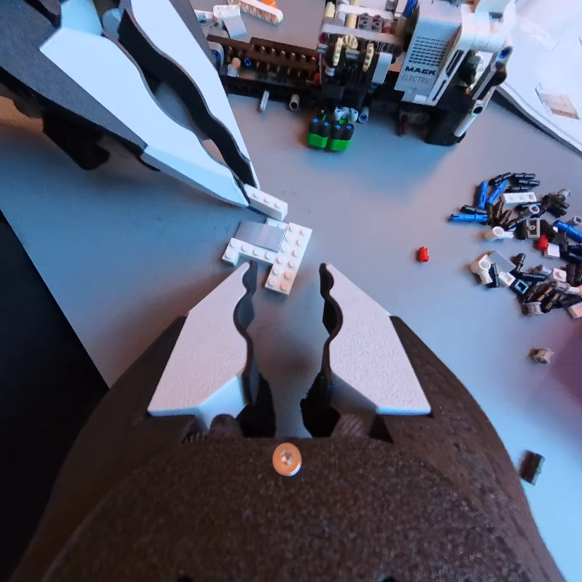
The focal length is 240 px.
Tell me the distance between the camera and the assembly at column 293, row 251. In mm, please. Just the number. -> 160
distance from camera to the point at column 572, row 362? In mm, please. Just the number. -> 152
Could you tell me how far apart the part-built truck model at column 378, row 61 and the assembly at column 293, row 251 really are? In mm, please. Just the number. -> 129
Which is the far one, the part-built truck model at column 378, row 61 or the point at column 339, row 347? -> part-built truck model at column 378, row 61
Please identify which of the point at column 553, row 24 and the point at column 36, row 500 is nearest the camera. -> point at column 36, row 500
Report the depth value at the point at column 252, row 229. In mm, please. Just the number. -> 165
